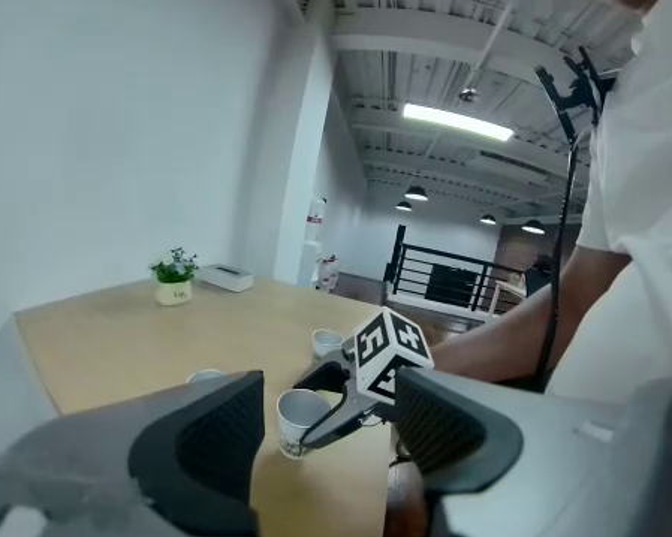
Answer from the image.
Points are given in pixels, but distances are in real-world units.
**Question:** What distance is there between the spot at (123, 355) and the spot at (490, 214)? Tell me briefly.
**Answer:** Around 583.6 centimetres, point to point.

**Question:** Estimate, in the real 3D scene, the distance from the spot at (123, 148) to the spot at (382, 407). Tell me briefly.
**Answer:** About 103.1 centimetres, straight-line.

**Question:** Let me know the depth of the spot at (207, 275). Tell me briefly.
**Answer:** Close to 90.2 centimetres.

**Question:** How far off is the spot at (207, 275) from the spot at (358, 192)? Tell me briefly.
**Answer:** Best guess: 422.1 centimetres.

